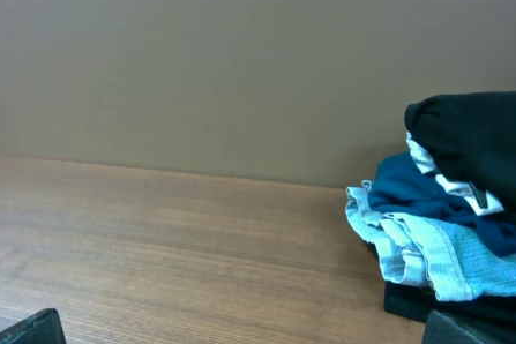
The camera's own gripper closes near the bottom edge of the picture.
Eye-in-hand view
- how much further forward from the gripper tips to the black cloth at pixel 498,135
Give it in millimeters.
- 278 mm
- The gripper needs to line up with the black cloth at pixel 498,135; what side-to-side move does that take? Give it in millimeters.
- right by 236 mm
